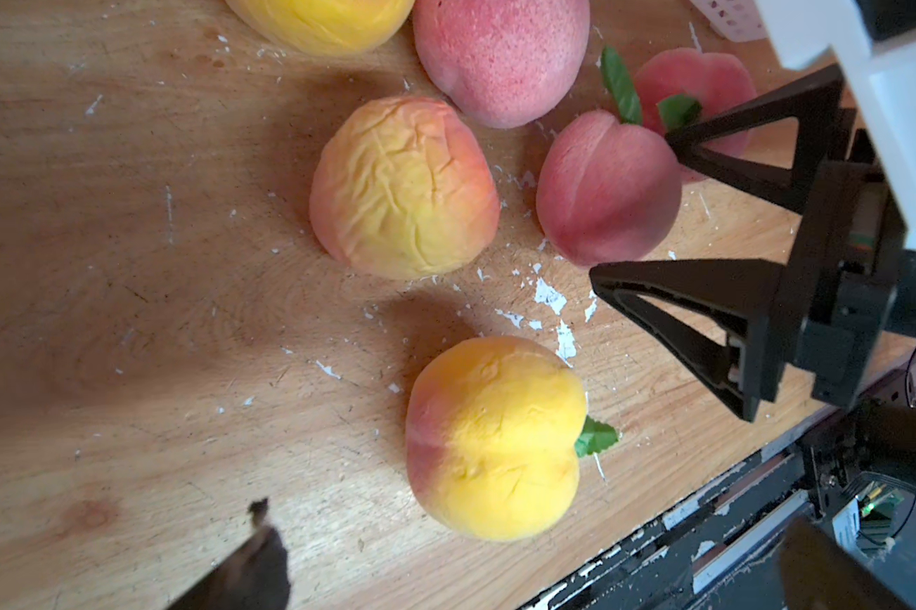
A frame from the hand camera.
How far away is the leaf near 595,438 from the hand's fingertips? Use inches. Digits only.
=> 4.9
